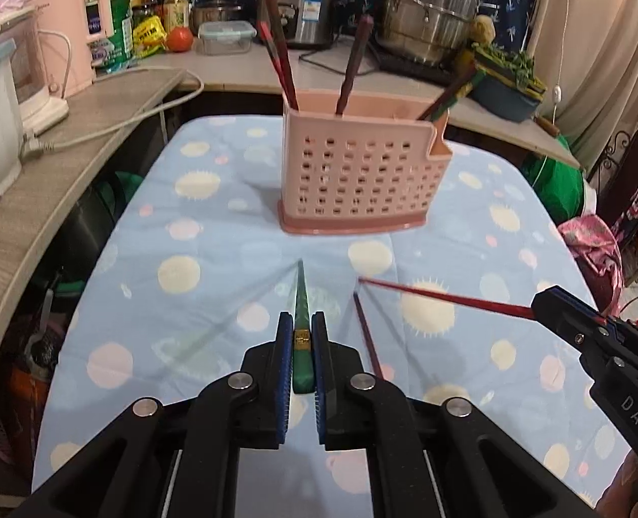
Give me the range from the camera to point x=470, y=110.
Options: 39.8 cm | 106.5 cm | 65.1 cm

65.1 cm

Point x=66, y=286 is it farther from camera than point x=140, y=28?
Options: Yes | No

No

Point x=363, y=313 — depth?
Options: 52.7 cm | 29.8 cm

29.8 cm

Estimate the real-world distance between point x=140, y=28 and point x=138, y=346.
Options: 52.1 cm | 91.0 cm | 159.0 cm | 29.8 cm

91.0 cm

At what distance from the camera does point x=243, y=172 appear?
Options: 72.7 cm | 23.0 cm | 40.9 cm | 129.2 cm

40.9 cm

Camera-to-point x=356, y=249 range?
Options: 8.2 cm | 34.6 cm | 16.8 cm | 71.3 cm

34.6 cm

